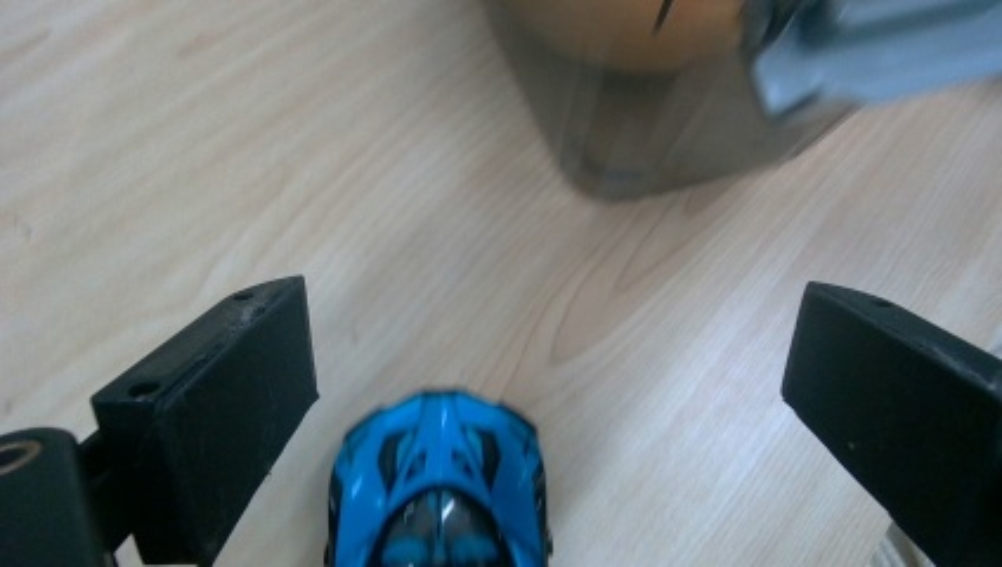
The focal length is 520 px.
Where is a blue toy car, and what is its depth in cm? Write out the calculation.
Pixel: (438, 485)
Opposite edges: (332, 478), (544, 478)
Span in pixels = 544 - 332 = 212 px
Actual span: about 6.5 cm
Distance from the camera = focal length * actual span / span in pixels = 520 * 6.5 / 212 = 15.9 cm
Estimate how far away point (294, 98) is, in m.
0.235
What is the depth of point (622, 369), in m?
0.196
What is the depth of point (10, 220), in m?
0.207
